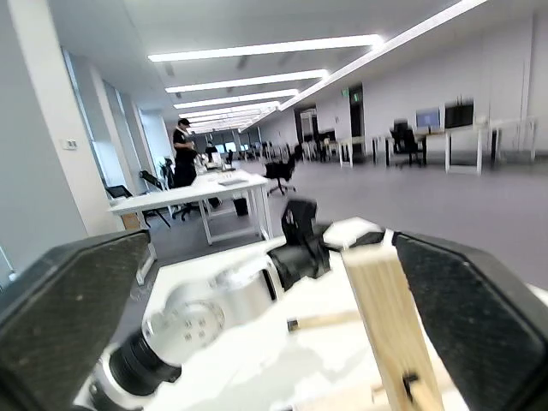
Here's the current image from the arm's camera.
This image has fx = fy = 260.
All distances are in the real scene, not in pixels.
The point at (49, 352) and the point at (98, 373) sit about 9.9 inches from each other.
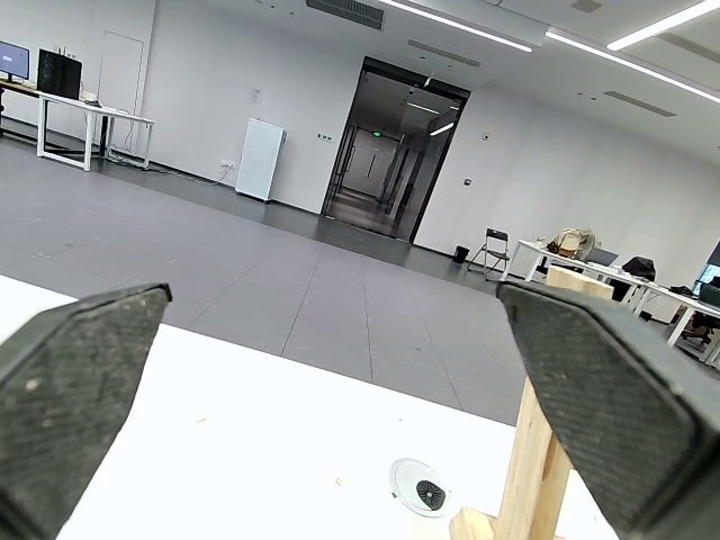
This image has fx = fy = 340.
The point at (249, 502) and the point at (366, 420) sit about 6.0 inches from each other.
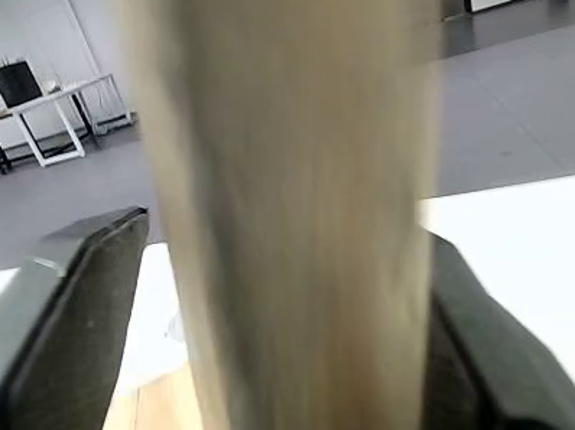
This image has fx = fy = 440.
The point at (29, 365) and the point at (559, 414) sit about 2.5 inches from each other.
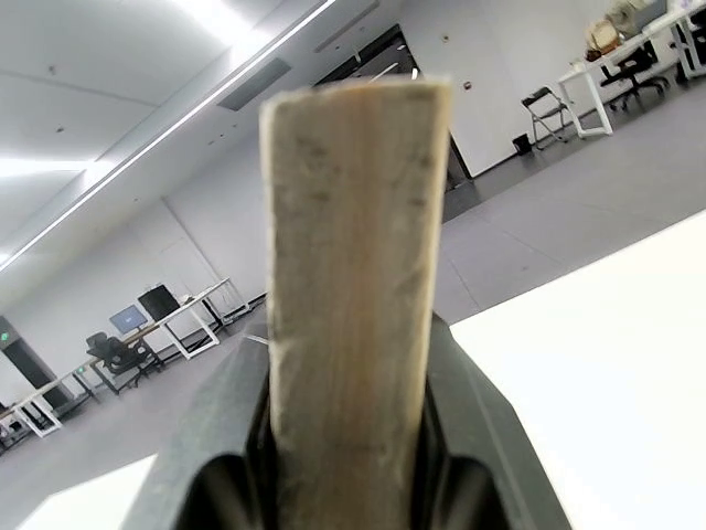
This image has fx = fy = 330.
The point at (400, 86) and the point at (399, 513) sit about 2.8 inches from each other.
